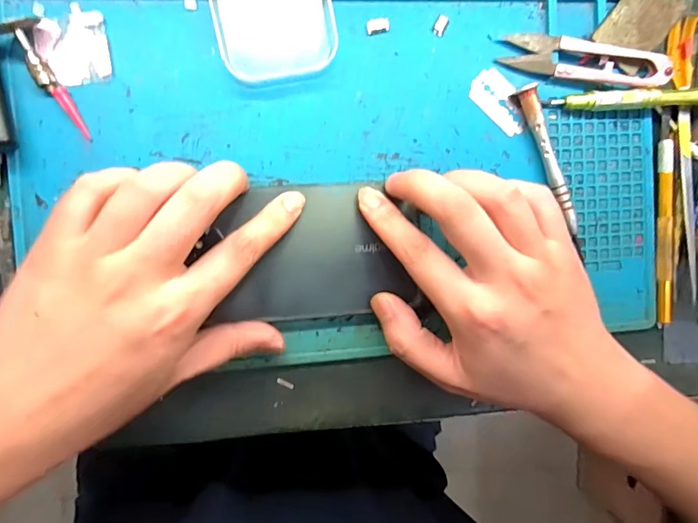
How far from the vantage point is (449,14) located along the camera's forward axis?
24.4 centimetres

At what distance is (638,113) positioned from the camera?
0.875ft

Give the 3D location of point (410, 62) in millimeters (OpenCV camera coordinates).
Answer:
(36, -118, 244)

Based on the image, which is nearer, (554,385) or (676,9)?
(554,385)

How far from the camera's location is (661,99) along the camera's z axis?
257mm

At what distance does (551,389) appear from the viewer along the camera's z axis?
212 millimetres

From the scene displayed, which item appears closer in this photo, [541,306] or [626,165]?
[541,306]

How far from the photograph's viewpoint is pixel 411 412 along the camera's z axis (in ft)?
0.855

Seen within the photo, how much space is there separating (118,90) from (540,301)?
0.806 feet

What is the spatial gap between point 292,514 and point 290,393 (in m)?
0.087

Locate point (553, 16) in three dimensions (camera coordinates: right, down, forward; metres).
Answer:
(0.123, -0.148, 0.251)

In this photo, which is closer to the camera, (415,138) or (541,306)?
(541,306)

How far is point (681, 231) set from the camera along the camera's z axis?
27.2cm

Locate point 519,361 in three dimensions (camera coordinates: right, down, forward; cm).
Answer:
(8.2, 4.9, 20.7)

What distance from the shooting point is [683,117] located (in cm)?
26.9

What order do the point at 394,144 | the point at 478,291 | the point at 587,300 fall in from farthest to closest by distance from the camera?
the point at 394,144
the point at 587,300
the point at 478,291

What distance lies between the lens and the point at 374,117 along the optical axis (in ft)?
0.799

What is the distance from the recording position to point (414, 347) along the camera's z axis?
0.739 feet

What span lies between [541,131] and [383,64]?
0.101 m

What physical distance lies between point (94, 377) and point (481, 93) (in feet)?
0.820

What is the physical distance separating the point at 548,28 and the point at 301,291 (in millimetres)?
217

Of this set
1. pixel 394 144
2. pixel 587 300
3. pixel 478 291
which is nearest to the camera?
pixel 478 291
